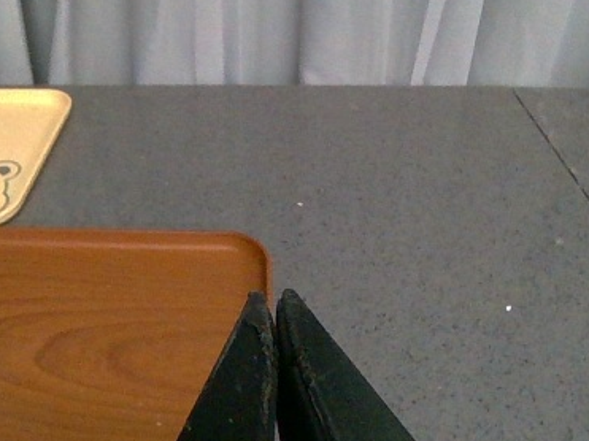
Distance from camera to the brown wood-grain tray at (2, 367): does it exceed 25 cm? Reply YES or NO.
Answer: YES
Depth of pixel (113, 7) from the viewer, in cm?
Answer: 63.8 cm
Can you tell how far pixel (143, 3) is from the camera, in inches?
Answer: 24.7 in
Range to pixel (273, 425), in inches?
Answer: 3.0 in
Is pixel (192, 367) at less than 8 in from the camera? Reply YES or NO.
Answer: NO
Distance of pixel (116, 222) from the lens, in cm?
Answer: 49.7 cm
